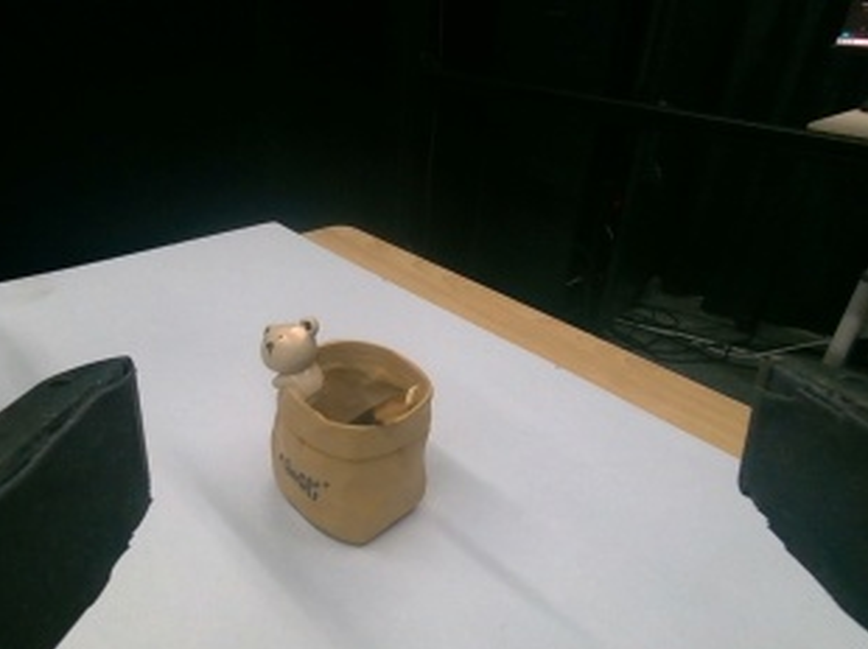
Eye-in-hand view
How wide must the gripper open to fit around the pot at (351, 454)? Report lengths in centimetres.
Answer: 7.9
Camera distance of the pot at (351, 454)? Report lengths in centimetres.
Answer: 27.5
